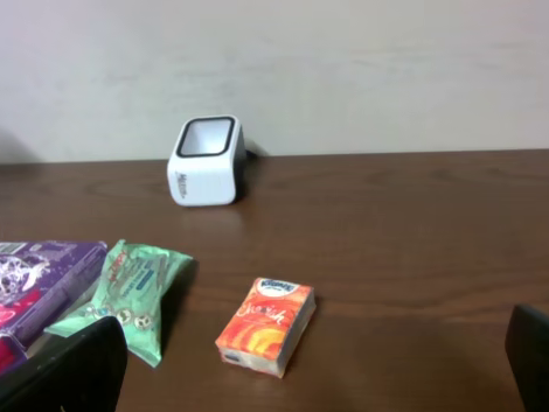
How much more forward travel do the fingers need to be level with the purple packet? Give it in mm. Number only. 166
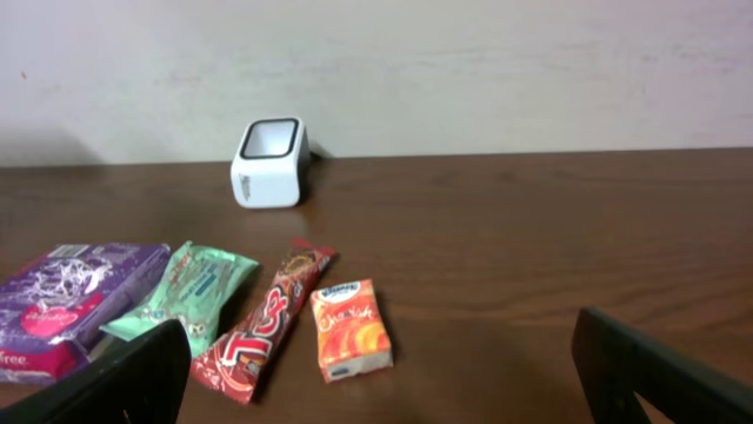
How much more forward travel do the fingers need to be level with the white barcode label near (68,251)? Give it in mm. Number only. 227
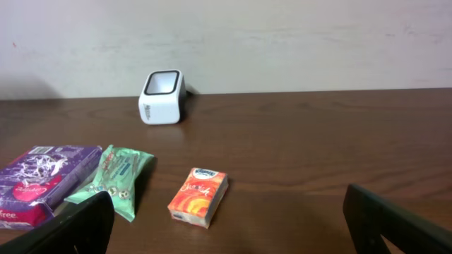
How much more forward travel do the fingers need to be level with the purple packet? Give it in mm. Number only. 165
